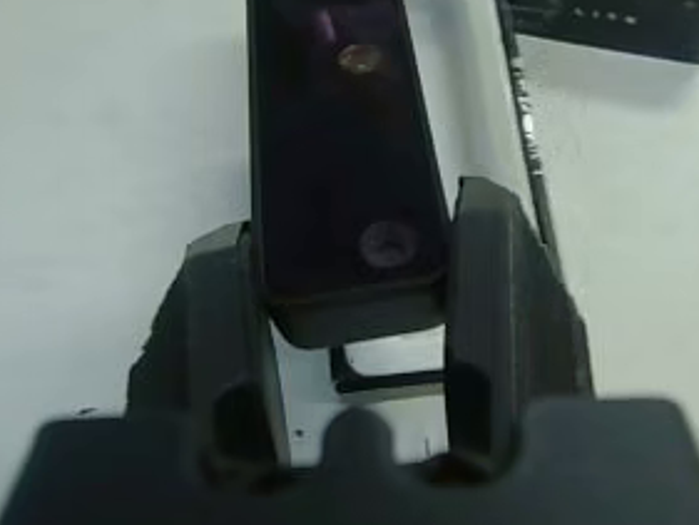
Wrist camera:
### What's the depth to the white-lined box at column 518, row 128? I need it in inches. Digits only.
6.2

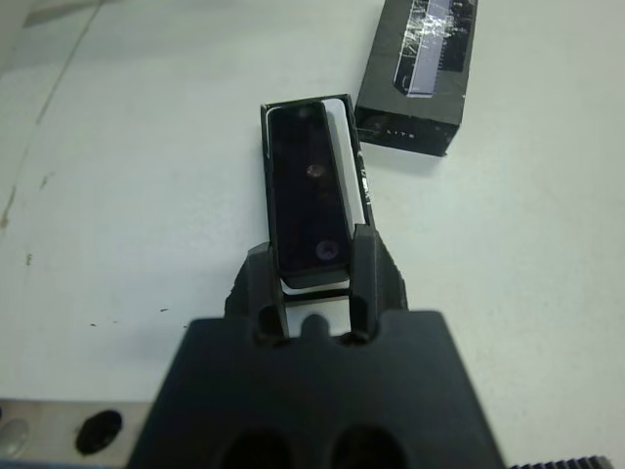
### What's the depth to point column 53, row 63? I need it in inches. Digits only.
7.6

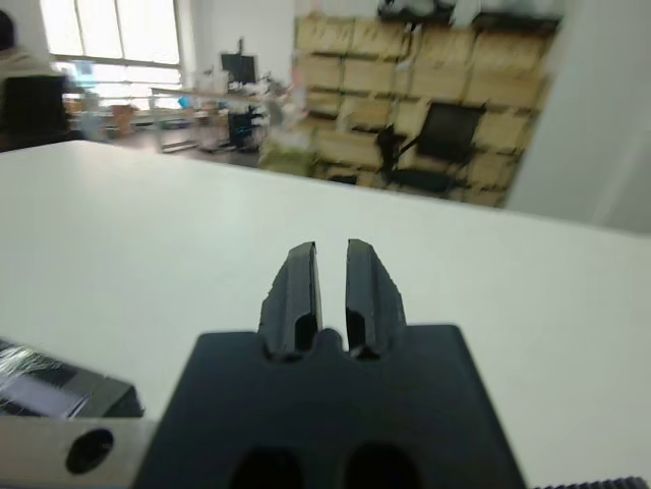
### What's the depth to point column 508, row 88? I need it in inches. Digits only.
85.4

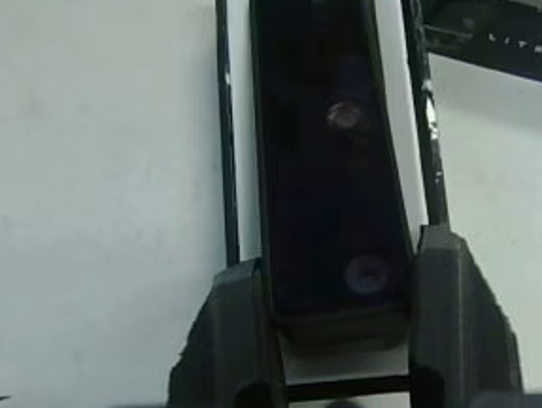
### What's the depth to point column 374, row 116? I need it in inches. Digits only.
4.7

